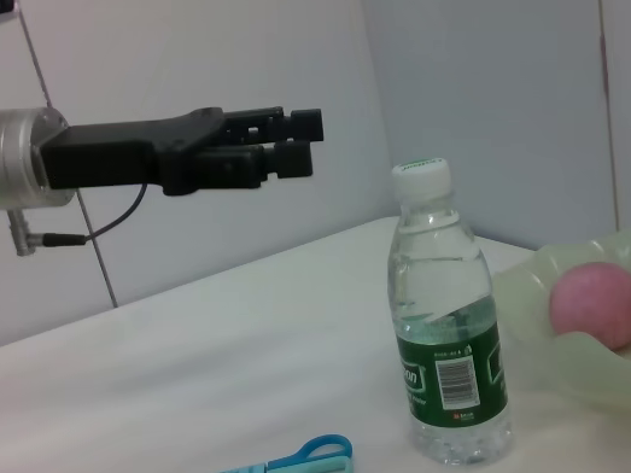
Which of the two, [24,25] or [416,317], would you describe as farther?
[24,25]

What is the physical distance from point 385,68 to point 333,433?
1.804 ft

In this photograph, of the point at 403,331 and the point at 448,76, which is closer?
the point at 403,331

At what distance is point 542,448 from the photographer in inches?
16.98

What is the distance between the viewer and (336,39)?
91.3cm

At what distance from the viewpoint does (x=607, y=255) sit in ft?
1.842

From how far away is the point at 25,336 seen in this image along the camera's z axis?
0.813 metres

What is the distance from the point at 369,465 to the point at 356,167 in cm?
56.2

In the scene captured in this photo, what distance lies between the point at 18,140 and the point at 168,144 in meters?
0.083

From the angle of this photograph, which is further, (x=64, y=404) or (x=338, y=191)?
(x=338, y=191)

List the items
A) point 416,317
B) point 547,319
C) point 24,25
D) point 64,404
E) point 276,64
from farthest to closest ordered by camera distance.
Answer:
point 276,64, point 24,25, point 64,404, point 547,319, point 416,317

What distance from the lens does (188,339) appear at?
2.324ft

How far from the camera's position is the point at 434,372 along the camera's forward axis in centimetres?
40.9

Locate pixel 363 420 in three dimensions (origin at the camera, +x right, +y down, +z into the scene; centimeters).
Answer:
(3.3, 12.7, 50.1)

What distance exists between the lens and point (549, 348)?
17.25 inches

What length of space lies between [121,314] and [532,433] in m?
0.512

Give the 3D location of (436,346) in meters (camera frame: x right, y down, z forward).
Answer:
(0.067, 0.062, 0.405)

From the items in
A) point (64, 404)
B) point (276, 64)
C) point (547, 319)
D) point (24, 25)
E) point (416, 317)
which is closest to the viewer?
point (416, 317)

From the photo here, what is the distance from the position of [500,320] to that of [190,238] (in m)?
0.474

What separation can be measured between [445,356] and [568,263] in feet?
0.670

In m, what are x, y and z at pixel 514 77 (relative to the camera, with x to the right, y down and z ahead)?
(0.190, -0.152, 0.700)

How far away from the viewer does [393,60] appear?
2.923 ft

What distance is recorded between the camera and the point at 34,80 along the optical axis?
2.526ft
